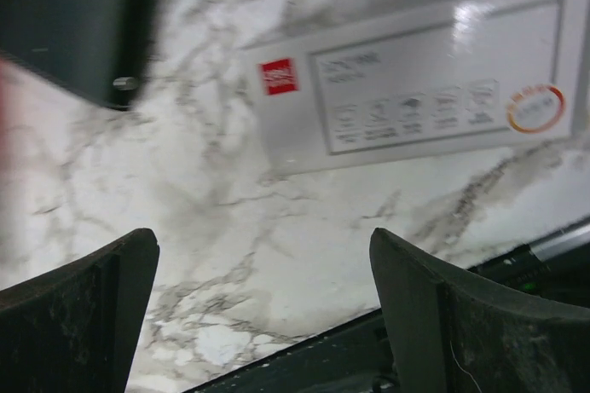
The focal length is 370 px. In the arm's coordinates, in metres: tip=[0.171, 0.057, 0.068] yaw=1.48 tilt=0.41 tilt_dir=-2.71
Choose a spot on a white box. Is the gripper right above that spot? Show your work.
White box: pixel (454, 75)
Where the gripper would land: (288, 172)
Error right in the image ≈ 0.072 m
Error up in the image ≈ 0.054 m
Image right, in the arm's axes = (cos(yaw), sin(yaw)) = (cos(1.48), sin(1.48)) = (0.091, 0.996)
Image up, in the arm's axes = (-sin(yaw), cos(yaw)) = (-0.996, 0.091)
Move = error right × image right + error up × image up = 0.072 × (0.091, 0.996) + 0.054 × (-0.996, 0.091) = (-0.047, 0.077) m
Goal = tip + move = (0.171, 0.057) + (-0.047, 0.077) = (0.124, 0.134) m
Distance to move = √((-0.047)² + 0.077²) = 0.090 m
Lined up (within 0.02 m)? 0.090 ≥ 0.02, so no
